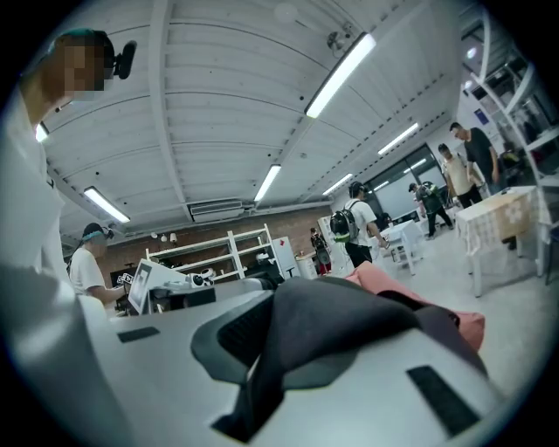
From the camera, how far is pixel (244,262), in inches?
roughly 135.8 inches
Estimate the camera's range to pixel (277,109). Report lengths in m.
roughly 1.479 meters
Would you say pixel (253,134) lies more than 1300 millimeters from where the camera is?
yep
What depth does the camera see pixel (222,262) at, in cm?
roughly 329.9 centimeters
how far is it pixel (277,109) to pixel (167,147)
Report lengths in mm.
roughly 1604 millimeters
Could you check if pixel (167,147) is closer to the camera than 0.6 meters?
nope
